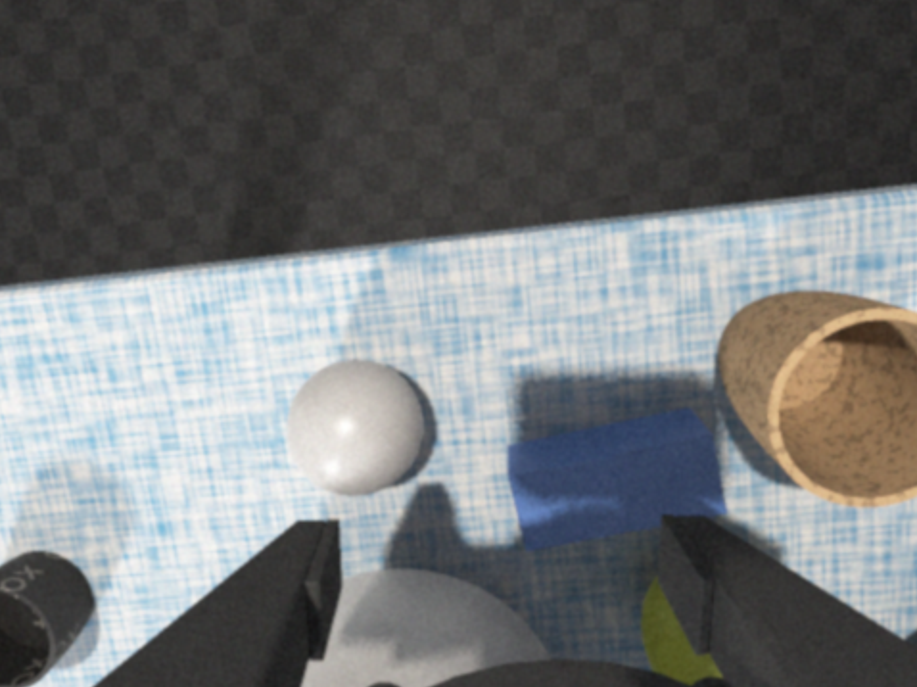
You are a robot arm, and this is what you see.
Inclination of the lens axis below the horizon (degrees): 76
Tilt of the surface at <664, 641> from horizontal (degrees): 62
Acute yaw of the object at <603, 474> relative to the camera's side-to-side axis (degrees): 14
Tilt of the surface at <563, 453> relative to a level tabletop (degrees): 90
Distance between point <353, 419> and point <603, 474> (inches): 3.1
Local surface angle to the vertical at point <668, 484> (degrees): 90
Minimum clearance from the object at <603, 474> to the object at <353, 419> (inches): 1.1
